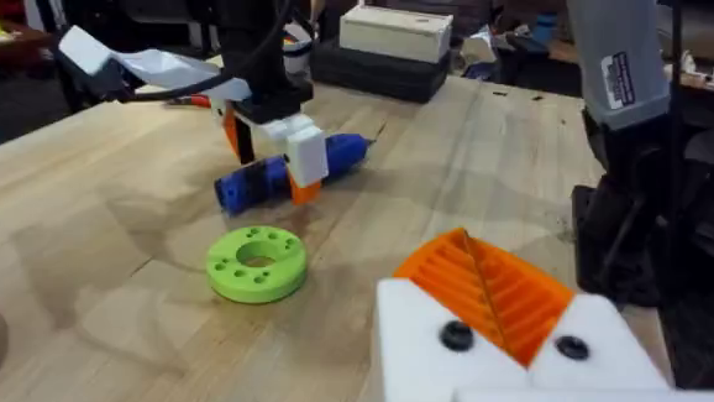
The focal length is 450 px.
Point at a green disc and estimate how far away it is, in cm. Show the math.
Position in the image: (256, 264)
Edges: (206, 265), (305, 265)
Apparent size = 305 − 206 = 99 px
Real size ≈ 8.4 cm
Depth = focal length × real size / apparent size = 450 × 8.4 / 99 = 38.2 cm
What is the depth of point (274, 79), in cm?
39.9
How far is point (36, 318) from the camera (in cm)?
35.4
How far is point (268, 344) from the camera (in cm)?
34.8
